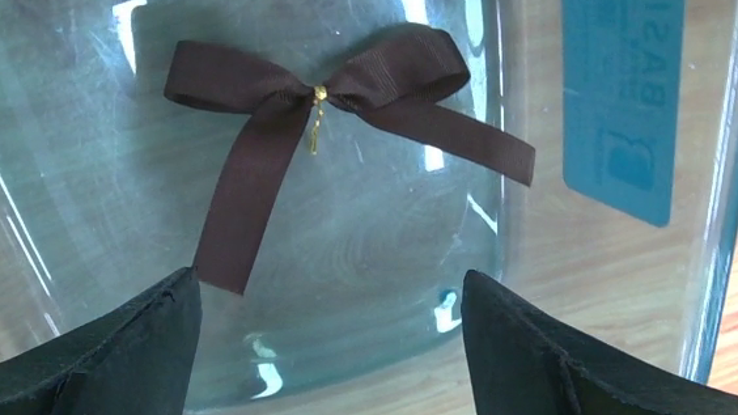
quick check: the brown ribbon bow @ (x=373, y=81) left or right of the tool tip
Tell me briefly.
From the hand's current position, the brown ribbon bow @ (x=373, y=81) is to the right.
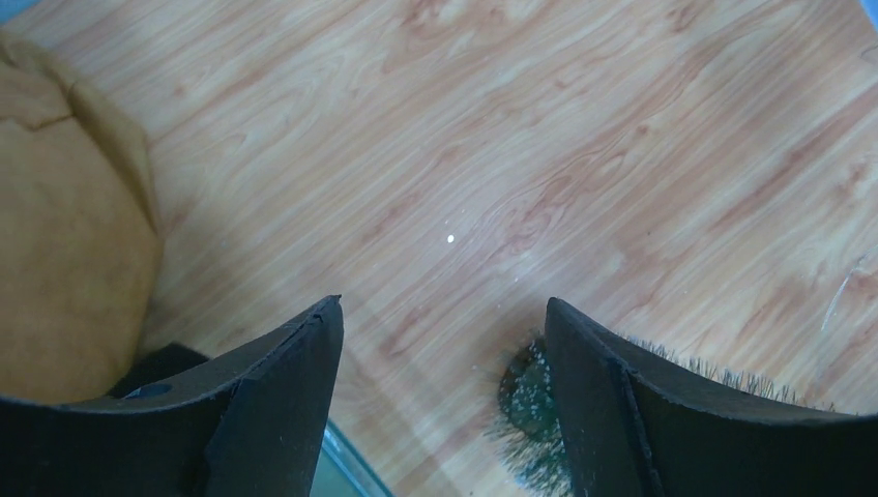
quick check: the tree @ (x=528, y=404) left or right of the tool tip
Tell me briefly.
From the hand's current position, the tree @ (x=528, y=404) is to the right.
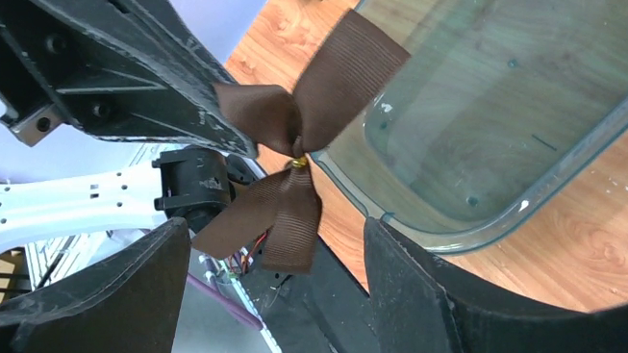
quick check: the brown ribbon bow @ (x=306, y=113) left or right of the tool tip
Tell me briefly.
From the hand's current position, the brown ribbon bow @ (x=306, y=113) is to the right.
